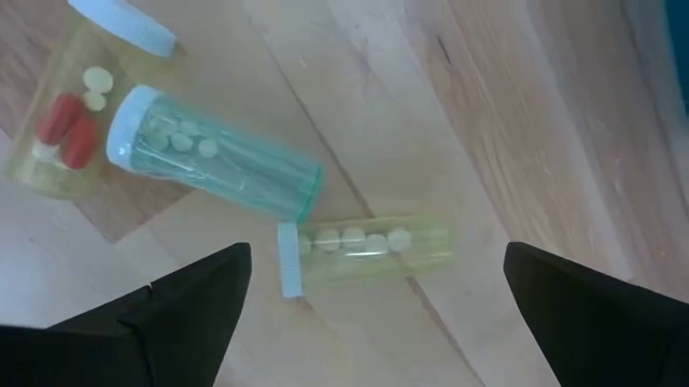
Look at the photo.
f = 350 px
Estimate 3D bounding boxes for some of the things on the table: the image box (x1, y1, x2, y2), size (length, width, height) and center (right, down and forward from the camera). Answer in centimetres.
1. teal object: [107, 85, 322, 221]; [6.2, 2.4, 2.6]; [-3.8, -1.1, 11.6] cm

